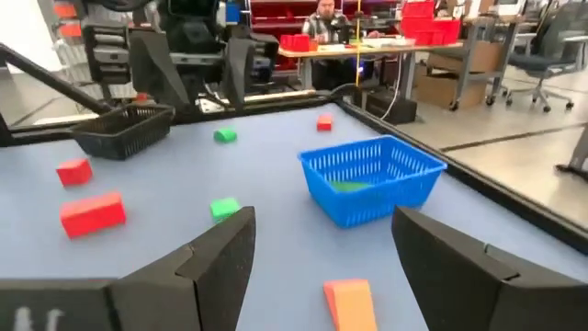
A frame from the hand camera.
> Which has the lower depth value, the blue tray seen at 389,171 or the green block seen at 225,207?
the green block
